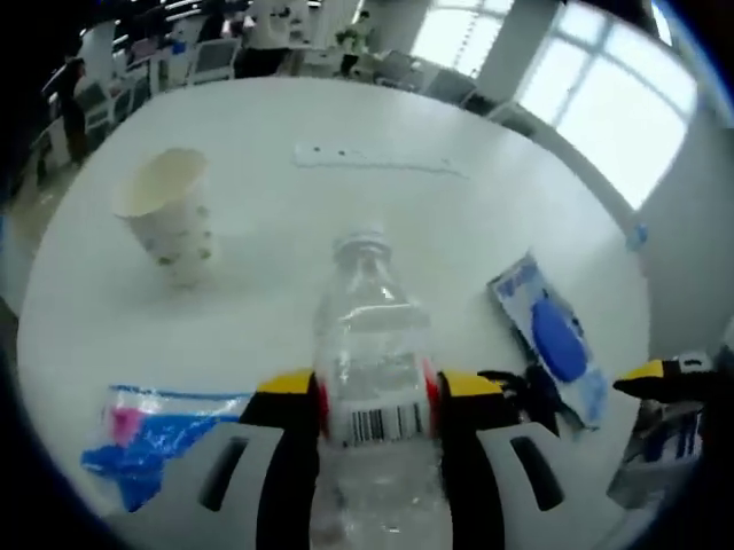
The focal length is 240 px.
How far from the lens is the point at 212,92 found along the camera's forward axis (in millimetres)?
409

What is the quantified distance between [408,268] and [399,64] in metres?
2.802

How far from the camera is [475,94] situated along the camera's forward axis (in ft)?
5.762

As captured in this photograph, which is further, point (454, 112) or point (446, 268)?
point (454, 112)

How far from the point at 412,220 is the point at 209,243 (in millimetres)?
197

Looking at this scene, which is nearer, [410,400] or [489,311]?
[410,400]

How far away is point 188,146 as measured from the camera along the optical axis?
0.241 m

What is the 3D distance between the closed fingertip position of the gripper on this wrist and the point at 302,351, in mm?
50

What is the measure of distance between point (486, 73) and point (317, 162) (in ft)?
10.232

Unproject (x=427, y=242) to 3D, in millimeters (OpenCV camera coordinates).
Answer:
(51, -27, 242)

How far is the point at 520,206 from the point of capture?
38.5 cm

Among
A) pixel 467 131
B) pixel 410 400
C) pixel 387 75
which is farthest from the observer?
pixel 387 75

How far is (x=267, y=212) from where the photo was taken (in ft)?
0.679

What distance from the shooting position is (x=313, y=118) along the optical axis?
1.204 feet

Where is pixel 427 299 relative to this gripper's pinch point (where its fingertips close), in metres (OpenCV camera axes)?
(0.045, -0.025, 0.074)

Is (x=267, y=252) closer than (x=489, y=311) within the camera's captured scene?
Yes

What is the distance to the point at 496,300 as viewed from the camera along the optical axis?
221 mm

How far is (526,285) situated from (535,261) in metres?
0.042

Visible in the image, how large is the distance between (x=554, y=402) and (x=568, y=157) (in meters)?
2.439

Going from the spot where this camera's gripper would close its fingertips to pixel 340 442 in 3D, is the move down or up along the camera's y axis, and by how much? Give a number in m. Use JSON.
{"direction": "down", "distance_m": 0.020}

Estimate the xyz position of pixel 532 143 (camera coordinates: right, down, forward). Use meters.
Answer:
(0.947, -0.758, 1.108)

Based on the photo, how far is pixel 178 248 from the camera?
11.3cm

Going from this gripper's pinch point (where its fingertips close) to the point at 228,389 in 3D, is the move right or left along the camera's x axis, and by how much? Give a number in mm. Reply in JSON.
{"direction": "left", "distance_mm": 87}

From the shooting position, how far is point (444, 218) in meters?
0.277

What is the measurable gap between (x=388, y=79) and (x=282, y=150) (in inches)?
97.76

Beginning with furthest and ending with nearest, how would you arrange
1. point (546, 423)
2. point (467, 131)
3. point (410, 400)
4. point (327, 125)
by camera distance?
point (467, 131)
point (327, 125)
point (546, 423)
point (410, 400)

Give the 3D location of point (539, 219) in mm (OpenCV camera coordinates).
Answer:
(315, -95, 387)
